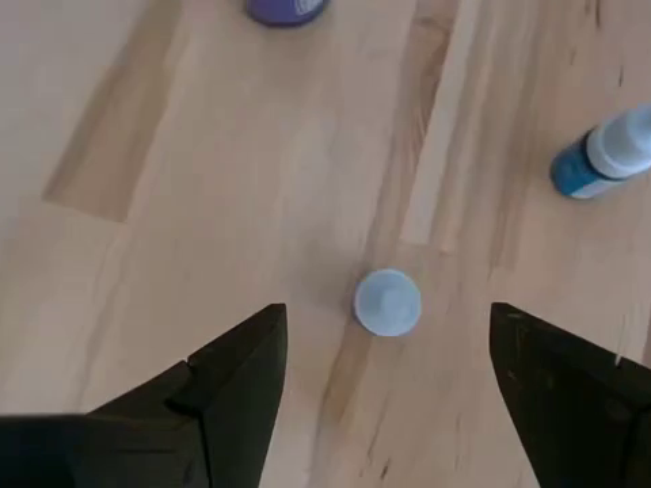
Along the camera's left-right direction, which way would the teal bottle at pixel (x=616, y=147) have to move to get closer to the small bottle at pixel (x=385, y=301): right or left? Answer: left
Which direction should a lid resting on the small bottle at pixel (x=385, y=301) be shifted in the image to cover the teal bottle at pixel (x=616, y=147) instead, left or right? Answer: right
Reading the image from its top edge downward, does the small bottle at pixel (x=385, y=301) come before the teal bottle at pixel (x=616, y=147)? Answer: no
